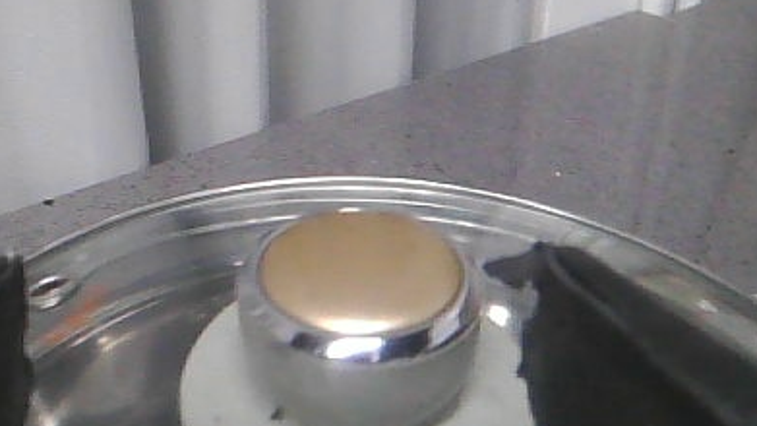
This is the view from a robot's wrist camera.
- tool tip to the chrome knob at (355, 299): 2 in
